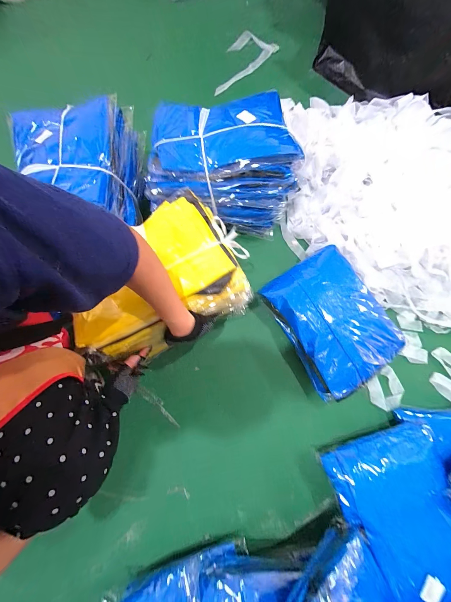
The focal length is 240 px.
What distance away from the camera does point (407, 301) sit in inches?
26.03

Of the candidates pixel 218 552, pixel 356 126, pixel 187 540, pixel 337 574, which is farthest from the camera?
pixel 356 126

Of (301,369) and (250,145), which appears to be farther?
(301,369)

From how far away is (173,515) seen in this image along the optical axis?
1.802 feet

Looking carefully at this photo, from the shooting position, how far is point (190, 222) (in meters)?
0.520

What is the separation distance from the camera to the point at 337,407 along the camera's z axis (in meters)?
0.639

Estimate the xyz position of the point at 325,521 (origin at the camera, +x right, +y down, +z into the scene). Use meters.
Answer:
(0.224, 0.491, 0.537)

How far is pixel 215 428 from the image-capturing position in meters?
0.597

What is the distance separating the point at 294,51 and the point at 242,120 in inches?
29.73

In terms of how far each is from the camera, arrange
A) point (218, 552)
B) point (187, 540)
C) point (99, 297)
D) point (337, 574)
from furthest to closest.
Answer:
point (187, 540) → point (218, 552) → point (337, 574) → point (99, 297)

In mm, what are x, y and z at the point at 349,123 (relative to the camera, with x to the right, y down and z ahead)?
(373, -532, 721)

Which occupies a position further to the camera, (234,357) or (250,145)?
(234,357)

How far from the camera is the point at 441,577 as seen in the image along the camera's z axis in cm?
44.2

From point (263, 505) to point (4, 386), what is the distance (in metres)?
0.572

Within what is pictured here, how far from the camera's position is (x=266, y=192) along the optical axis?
58.9 cm

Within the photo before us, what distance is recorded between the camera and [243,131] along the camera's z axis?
0.548 meters

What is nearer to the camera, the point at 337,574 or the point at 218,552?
the point at 337,574

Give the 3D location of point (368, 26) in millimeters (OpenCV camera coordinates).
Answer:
(475, -913, 799)

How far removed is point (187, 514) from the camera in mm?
552

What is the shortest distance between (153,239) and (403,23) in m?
1.031

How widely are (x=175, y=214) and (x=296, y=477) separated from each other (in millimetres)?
658

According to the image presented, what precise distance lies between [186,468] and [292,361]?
365 mm

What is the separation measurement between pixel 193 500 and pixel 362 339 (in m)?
0.543
